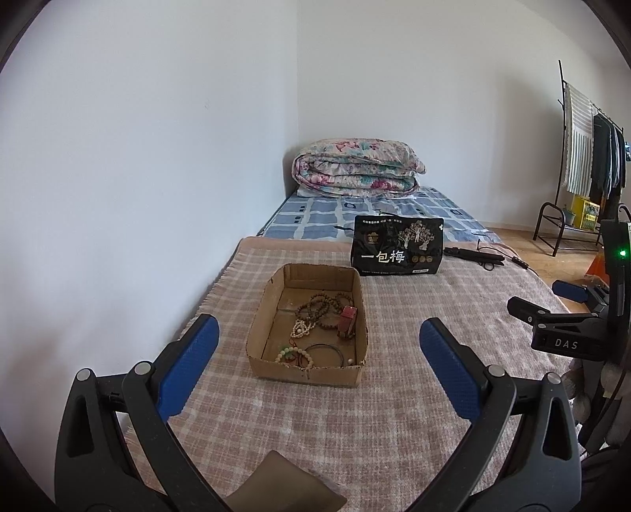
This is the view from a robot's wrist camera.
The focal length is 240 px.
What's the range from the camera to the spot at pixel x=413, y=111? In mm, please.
1481 mm

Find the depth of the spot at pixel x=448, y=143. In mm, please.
1548 mm

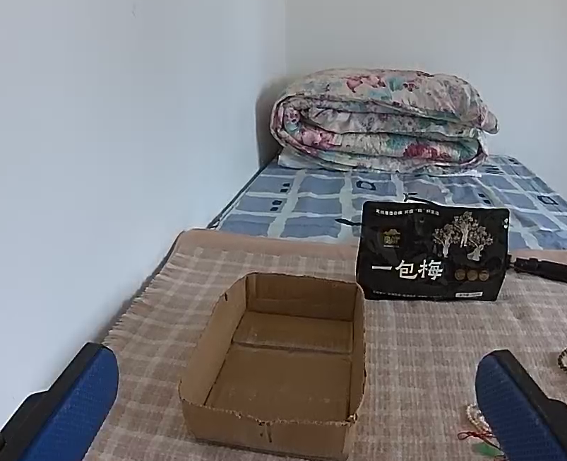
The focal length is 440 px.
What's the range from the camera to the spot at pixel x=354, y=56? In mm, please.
1716 mm

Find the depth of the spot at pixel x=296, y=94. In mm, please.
1317 mm

